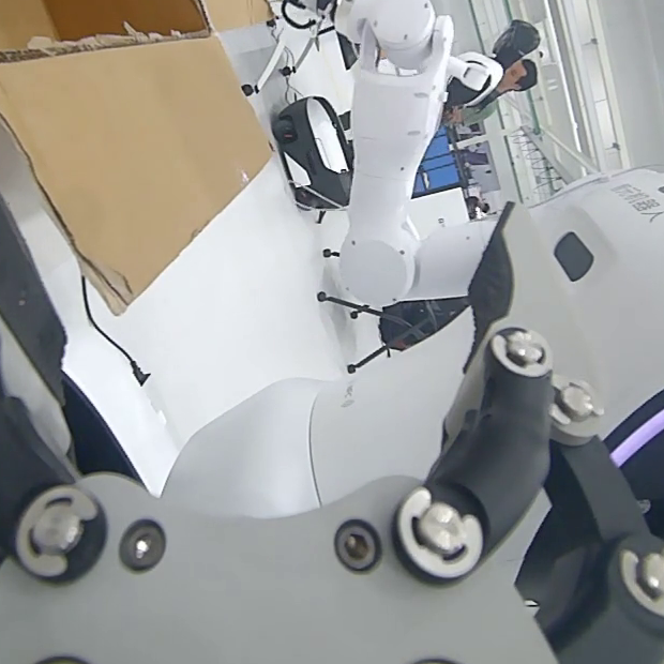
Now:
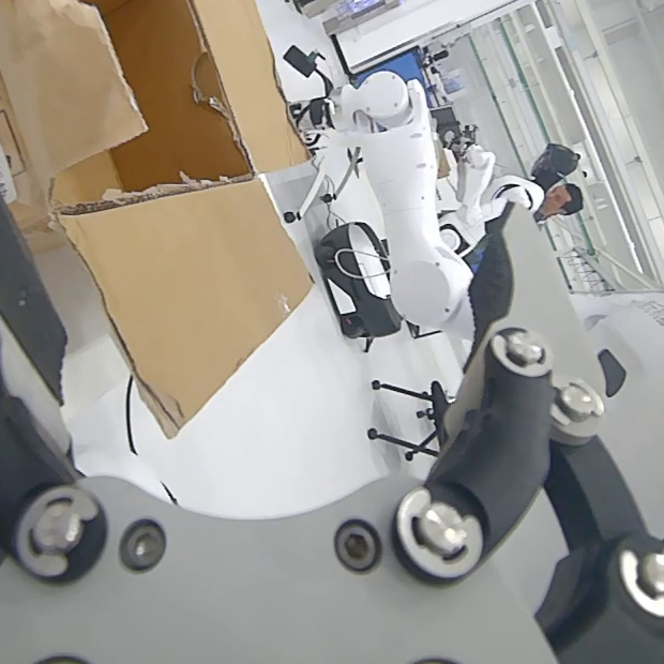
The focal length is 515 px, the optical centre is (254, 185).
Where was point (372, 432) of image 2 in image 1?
[321, 295]
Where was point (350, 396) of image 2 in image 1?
[302, 263]
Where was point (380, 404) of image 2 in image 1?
[331, 270]
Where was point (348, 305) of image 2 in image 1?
[303, 178]
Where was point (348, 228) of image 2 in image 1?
[307, 103]
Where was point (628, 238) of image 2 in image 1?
[572, 119]
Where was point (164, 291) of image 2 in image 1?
[104, 174]
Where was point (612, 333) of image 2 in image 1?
[580, 214]
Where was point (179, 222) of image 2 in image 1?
[122, 90]
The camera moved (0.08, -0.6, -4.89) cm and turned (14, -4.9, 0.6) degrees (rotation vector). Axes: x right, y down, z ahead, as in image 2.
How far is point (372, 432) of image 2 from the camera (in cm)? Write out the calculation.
Match in image 1: (321, 295)
Lens distortion: small
Corrected for the turn = (321, 295) rotated by (-14, 4.9, -0.6) degrees = (377, 439)
Shift in y = 439 - 432 = 7 px, too small to triangulate
Estimated depth ≈ 285.1 cm
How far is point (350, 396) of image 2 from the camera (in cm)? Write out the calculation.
Match in image 1: (302, 263)
Lens distortion: small
Corrected for the turn = (302, 263) rotated by (-14, 4.9, -0.6) degrees = (354, 401)
Shift in y = 401 - 396 = 5 px, too small to triangulate
Estimated depth ≈ 284.2 cm
